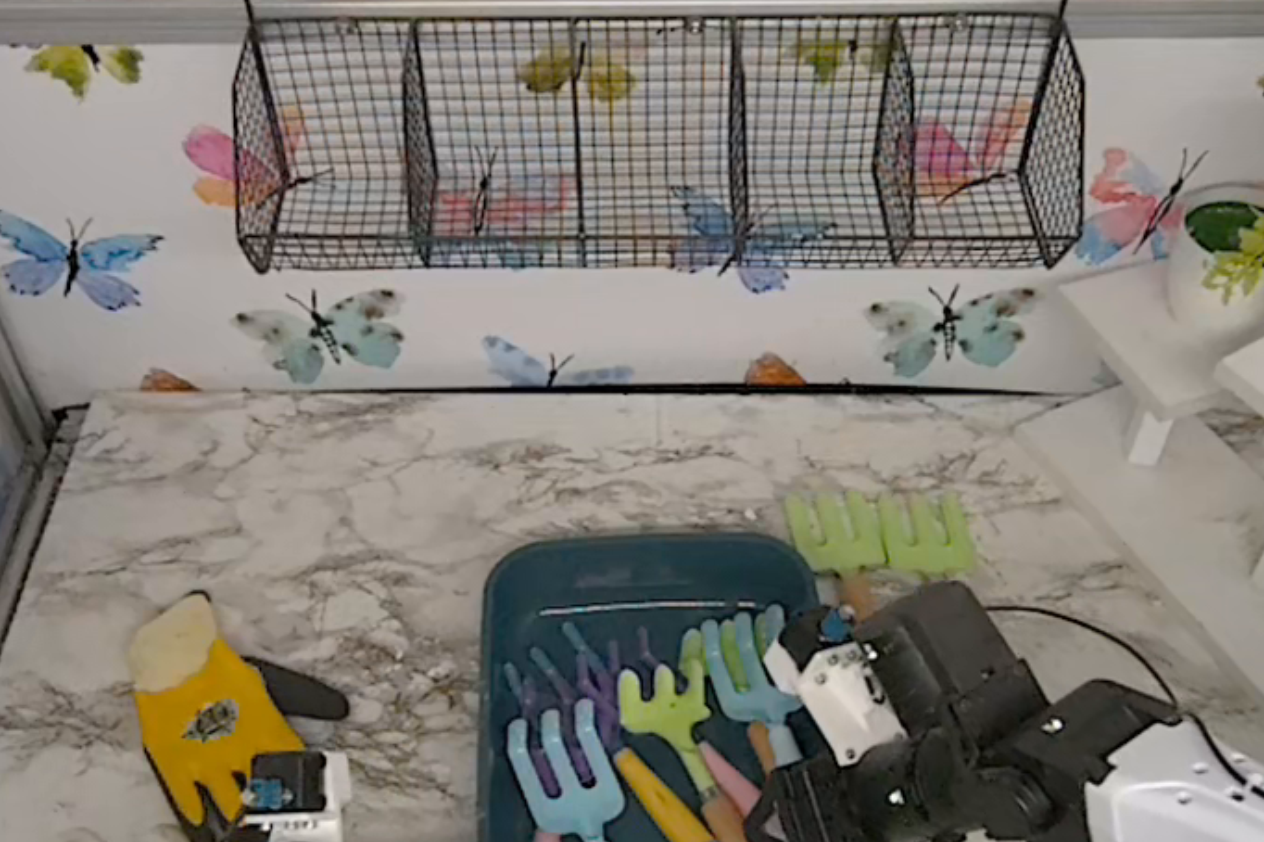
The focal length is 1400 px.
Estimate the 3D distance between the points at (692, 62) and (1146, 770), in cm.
59.5
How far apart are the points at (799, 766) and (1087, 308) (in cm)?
52.4
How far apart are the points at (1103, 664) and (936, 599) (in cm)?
44.6
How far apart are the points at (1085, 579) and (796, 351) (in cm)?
32.3
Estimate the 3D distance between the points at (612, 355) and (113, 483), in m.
0.447
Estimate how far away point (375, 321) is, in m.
1.218
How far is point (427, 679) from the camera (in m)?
1.067
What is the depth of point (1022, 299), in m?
1.208
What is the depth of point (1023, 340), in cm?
123.8
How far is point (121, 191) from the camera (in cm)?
108.5
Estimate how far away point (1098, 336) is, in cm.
107.8
